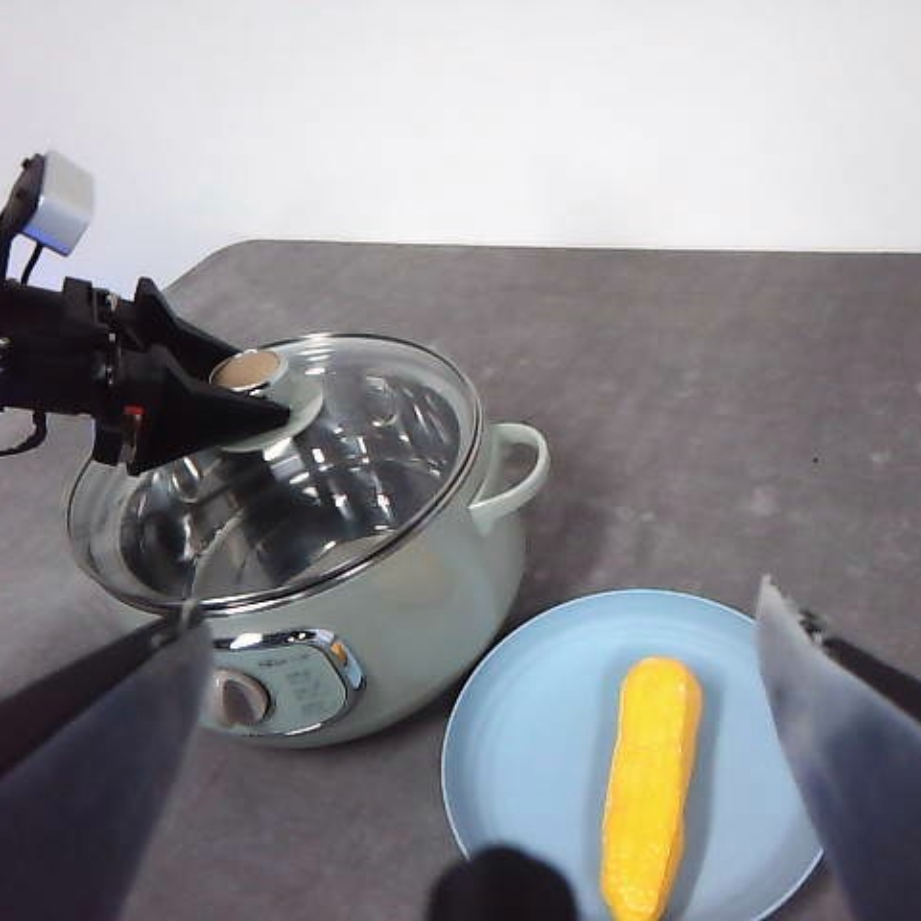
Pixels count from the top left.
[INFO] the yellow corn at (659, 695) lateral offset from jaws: Right 3 inches
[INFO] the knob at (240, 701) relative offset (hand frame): Left 5 inches, down 8 inches, forward 9 inches
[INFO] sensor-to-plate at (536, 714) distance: 19 inches
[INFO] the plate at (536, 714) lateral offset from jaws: Right 1 inch
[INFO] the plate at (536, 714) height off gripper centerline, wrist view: Down 9 inches
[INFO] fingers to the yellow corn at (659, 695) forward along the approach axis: 10 inches
